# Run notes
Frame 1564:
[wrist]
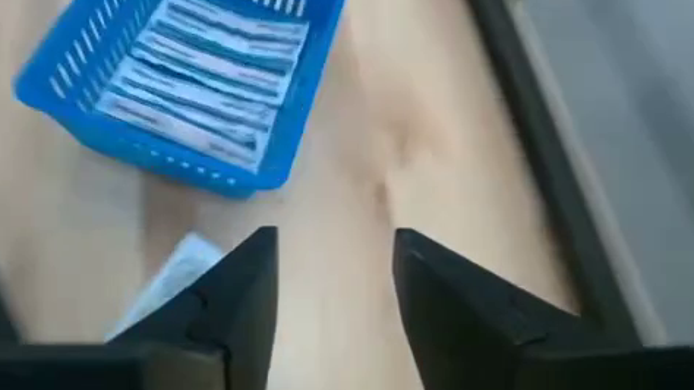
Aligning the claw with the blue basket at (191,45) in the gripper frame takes 7 cm to the left and 2 cm up.
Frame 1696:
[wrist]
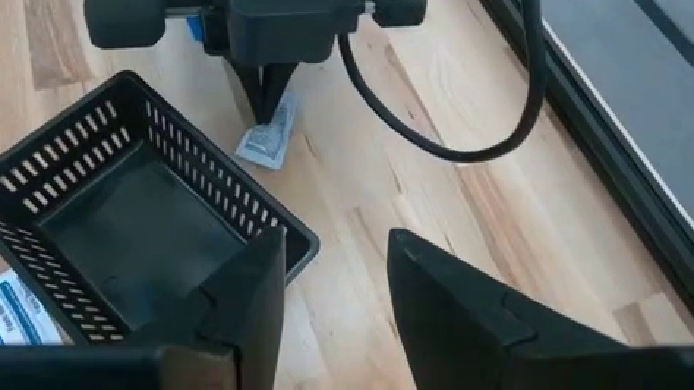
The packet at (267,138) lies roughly 22 cm from the fingertips.
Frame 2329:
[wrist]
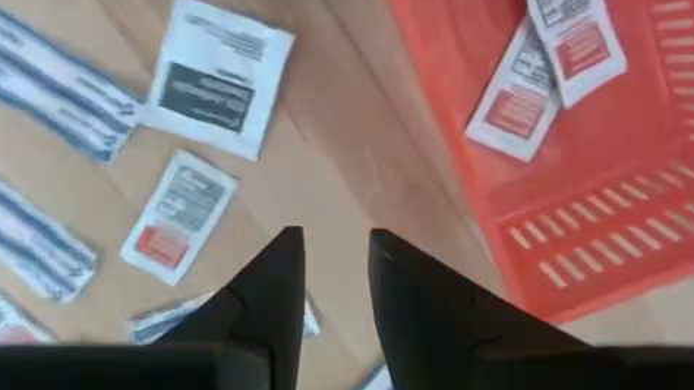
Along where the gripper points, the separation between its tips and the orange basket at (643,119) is 9 cm.
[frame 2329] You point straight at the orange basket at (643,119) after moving 13 cm to the right and 0 cm up.
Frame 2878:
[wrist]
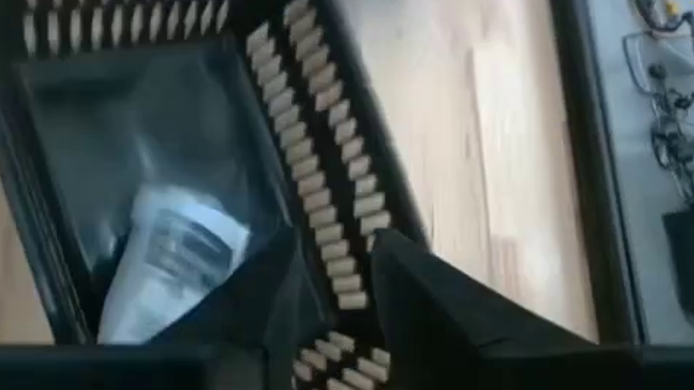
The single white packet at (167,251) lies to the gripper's left.
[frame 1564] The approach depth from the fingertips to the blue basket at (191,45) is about 19 cm.
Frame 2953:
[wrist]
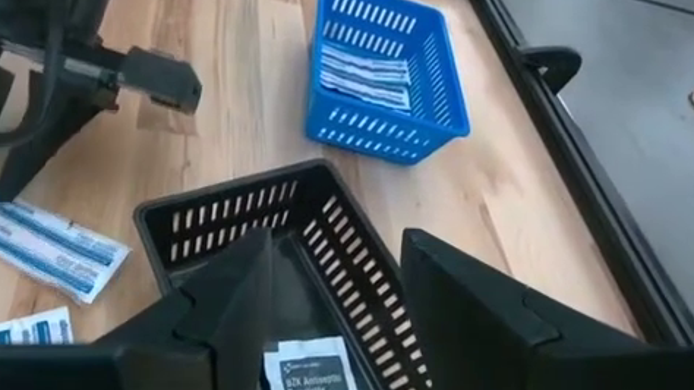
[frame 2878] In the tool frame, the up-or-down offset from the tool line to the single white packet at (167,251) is 3 cm down.
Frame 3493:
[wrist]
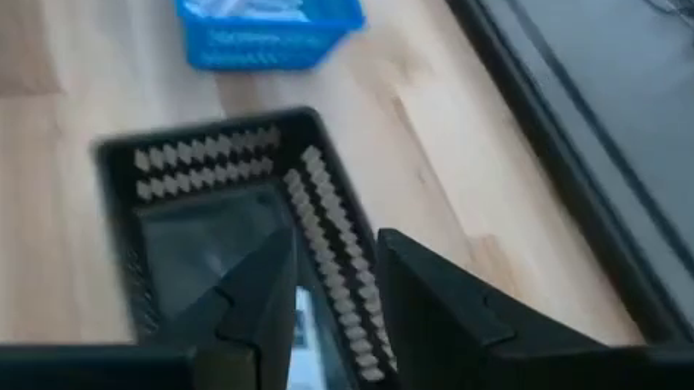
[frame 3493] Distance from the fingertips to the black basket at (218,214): 16 cm.
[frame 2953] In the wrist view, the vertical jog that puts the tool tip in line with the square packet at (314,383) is 13 cm down.
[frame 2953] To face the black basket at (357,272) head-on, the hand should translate 2 cm to the right and 9 cm down.
